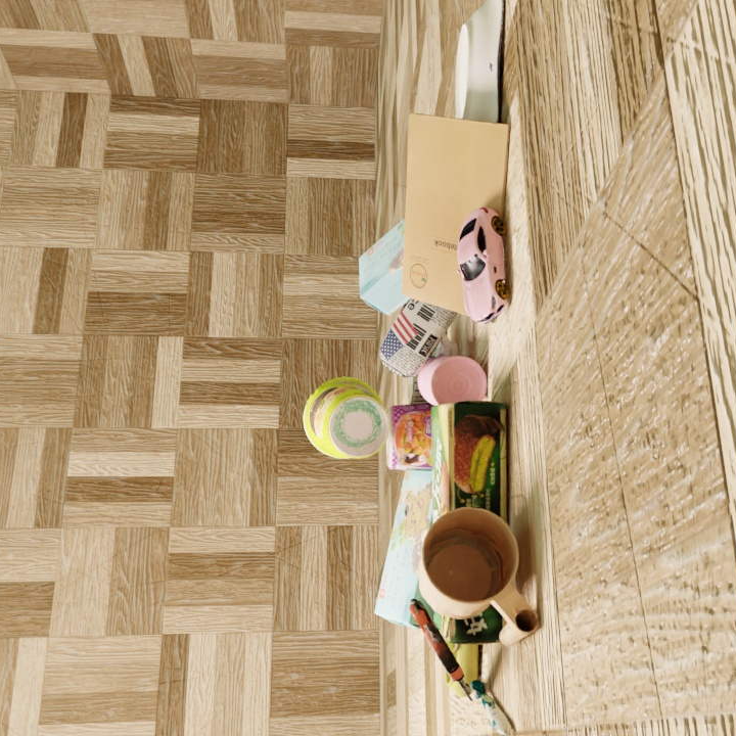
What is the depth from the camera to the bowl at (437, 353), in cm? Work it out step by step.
Opposite edges: (451, 340), (410, 403)
Actual span across the view ≈ 10.4 cm
Span in the image = √((451 − 410)² + (403 − 340)²) = 75 px
Focal length ≈ 940 px
Distance from the camera = focal length × actual span ÷ span in the image = 940 × 10.4 ÷ 75 = 130.3 cm
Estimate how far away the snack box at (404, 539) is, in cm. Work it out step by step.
Opposite edges: (419, 470), (391, 623)
Actual span across the view ≈ 17.6 cm
Span in the image = √((419 − 391)² + (623 − 470)²) = 156 px
Distance from the camera = focal length × actual span ÷ span in the image = 940 × 17.6 ÷ 156 = 106.1 cm
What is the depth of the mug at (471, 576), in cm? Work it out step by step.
Opposite edges: (500, 517), (500, 642)
Actual span across the view ≈ 11.2 cm
Span in the image = 642 − 517 = 125 px
Distance from the camera = focal length × actual span ÷ span in the image = 940 × 11.2 ÷ 125 = 84.2 cm
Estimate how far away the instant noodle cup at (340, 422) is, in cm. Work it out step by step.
Opposite edges: (302, 417), (388, 418)
Actual span across the view ≈ 11.3 cm
Span in the image = √((388 − 302)² + (418 − 417)²) = 86 px
Distance from the camera = focal length × actual span ÷ span in the image = 940 × 11.3 ÷ 86 = 123.5 cm
